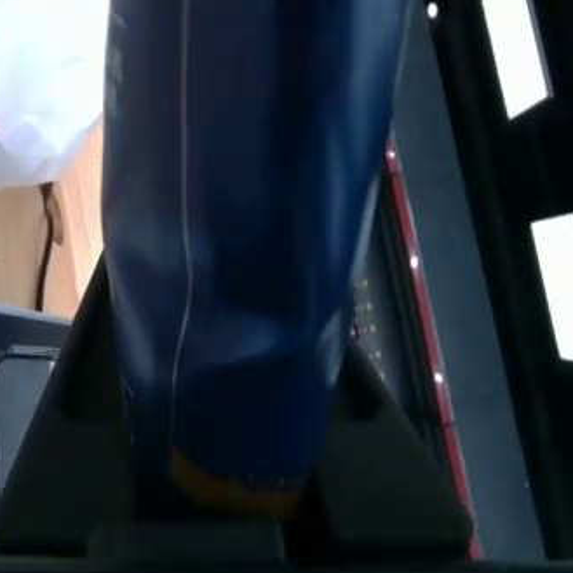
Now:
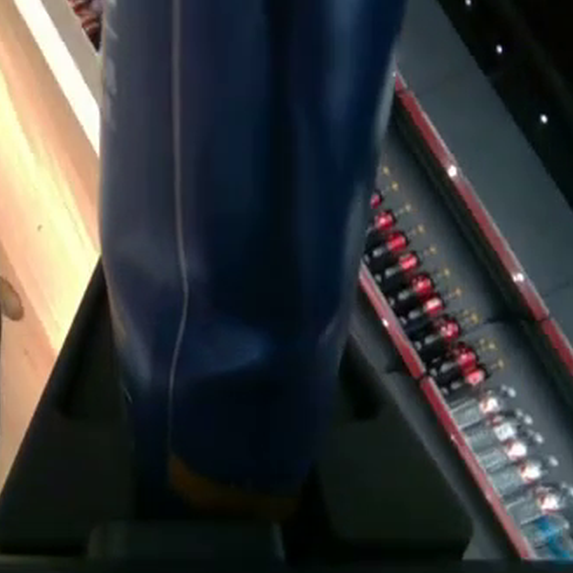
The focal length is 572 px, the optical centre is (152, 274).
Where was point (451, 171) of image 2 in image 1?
[413, 262]
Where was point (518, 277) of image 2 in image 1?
[439, 378]
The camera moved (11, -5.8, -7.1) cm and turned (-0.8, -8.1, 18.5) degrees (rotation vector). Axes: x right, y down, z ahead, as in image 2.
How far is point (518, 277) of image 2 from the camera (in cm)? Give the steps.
In image 1: (439, 378)
Lens distortion: small
With the camera's turn undone = (439, 378) rotated by (0.8, 8.1, -18.5) degrees = (566, 260)
Parallax in x = 566 - 518 = 48 px
Pixels from centre = 566 - 152 = 414 px
Depth = (focal length × move right - pixels from centre × move ahead) / parallax = (572 × 11 - 414 × (-7.1)) / 48 = (6292 - (-2939.4)) / 48 = 9231.4 / 48 = 192.3 cm
